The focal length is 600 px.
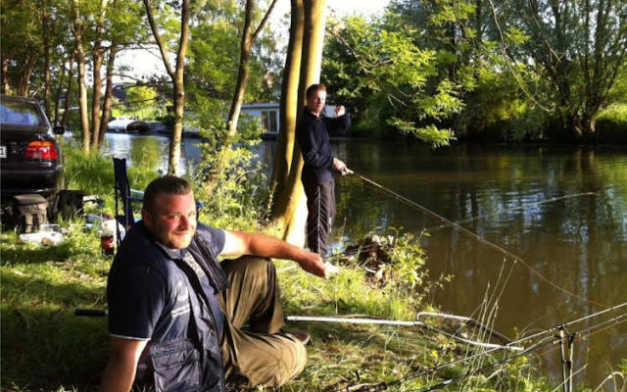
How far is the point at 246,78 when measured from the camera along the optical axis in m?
10.3

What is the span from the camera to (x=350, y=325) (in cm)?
421

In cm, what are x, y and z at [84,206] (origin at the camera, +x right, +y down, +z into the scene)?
(-277, 12, 727)

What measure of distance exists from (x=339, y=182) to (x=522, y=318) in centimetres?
1202

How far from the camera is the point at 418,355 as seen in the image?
3697 mm

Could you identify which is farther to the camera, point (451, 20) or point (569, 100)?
point (569, 100)

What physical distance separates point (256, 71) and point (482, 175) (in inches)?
306

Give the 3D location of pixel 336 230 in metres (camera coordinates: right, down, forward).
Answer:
(0.41, 0.62, 10.69)

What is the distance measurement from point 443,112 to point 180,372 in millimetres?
7745

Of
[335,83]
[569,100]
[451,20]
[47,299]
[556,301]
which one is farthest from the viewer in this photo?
[335,83]

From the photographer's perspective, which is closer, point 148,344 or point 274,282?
point 148,344

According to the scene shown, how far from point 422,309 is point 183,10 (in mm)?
6570

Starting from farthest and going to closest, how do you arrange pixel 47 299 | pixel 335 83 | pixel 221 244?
pixel 335 83 > pixel 47 299 > pixel 221 244

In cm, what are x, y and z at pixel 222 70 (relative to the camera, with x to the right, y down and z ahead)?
(-199, -277, 1320)

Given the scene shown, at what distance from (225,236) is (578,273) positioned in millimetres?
6022

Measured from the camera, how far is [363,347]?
3.85 meters

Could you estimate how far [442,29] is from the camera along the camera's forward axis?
10750 millimetres

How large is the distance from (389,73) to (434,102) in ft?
2.75

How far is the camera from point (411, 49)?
9.19 metres

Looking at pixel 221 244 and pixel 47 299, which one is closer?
pixel 221 244

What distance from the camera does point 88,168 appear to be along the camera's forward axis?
10.8 meters

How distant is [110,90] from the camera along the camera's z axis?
63.4ft

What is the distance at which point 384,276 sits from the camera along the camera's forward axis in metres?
6.68
